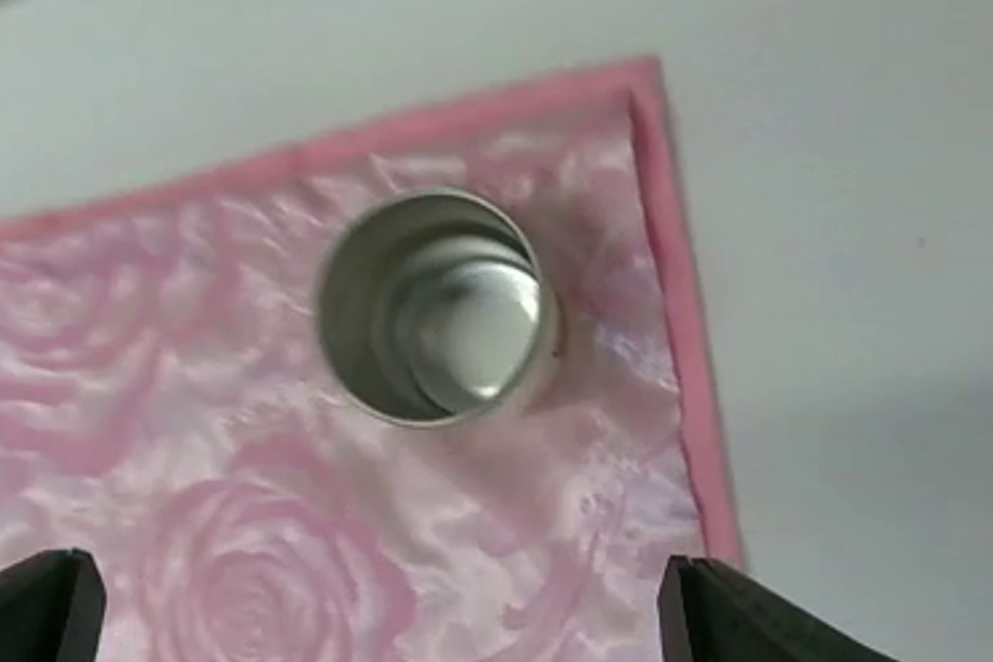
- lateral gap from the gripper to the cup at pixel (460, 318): right by 2.1 centimeters
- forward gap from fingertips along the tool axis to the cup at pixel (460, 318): 21.9 centimeters
